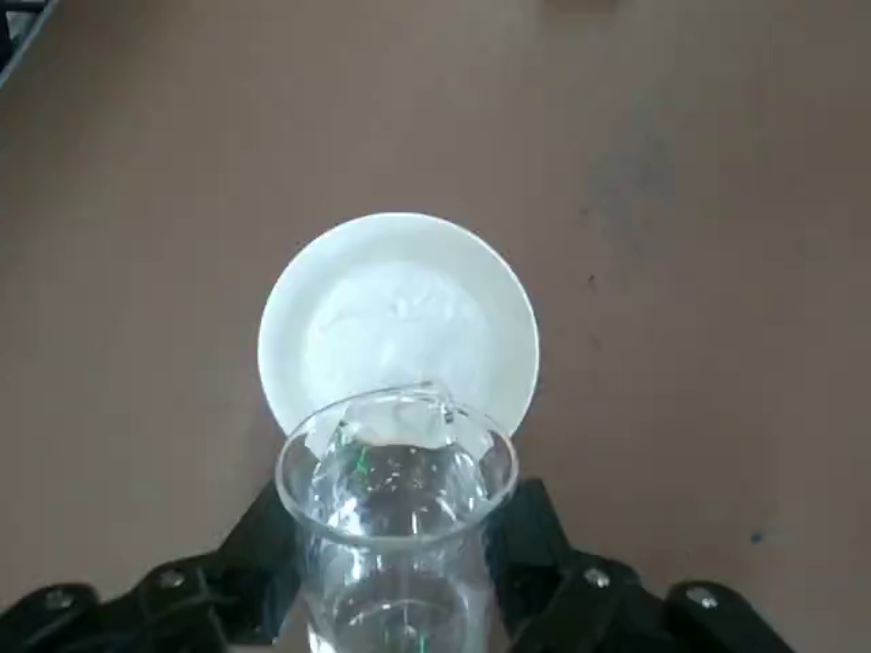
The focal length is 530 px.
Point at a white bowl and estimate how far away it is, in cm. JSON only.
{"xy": [391, 299], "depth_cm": 26.6}
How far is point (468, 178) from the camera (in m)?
0.291
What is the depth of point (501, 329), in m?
0.247
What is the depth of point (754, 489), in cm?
28.2
